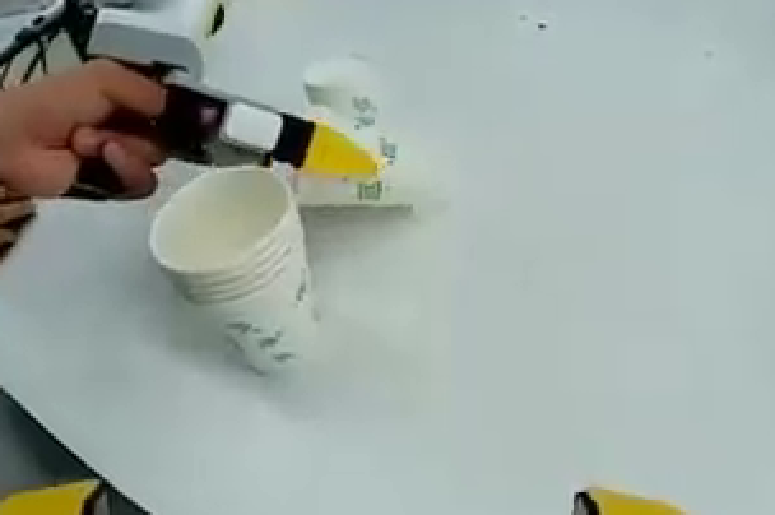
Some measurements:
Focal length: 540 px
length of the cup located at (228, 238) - 11.4 cm
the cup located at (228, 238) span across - 6.3 cm
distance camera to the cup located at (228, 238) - 28.7 cm
